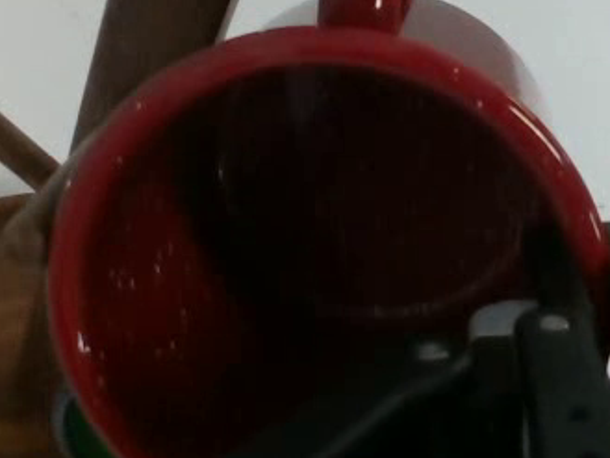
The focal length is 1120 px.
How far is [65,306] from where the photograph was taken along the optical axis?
7.60 inches

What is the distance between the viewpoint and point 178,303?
23.0 cm

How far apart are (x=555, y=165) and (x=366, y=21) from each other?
0.04 metres

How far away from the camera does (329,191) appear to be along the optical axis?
0.25m

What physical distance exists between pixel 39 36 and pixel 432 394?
1.289 feet

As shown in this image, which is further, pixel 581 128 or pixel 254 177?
pixel 581 128

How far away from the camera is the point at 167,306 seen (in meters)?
0.23

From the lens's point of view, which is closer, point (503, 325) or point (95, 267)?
point (503, 325)

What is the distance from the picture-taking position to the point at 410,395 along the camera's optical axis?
0.14 metres

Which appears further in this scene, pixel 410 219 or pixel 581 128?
pixel 581 128

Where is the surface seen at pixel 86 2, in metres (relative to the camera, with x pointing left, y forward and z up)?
(0.098, 0.511, 0.102)

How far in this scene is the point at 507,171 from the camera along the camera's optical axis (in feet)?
0.76

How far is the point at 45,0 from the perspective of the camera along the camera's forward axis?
504mm

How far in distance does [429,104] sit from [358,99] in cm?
1.5

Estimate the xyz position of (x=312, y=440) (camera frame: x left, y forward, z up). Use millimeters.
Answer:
(-1, 128, -24)

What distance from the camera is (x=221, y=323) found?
0.790 feet

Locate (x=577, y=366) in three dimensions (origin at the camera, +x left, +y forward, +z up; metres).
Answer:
(-0.032, 0.132, -0.016)

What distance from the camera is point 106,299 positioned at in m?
0.20

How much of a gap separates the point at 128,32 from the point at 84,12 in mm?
287

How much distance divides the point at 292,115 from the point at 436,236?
1.65 inches

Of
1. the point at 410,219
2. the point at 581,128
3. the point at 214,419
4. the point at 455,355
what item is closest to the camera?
the point at 455,355

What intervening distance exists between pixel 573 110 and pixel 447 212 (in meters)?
0.36

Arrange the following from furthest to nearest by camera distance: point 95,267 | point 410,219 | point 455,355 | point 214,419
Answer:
point 410,219, point 214,419, point 95,267, point 455,355
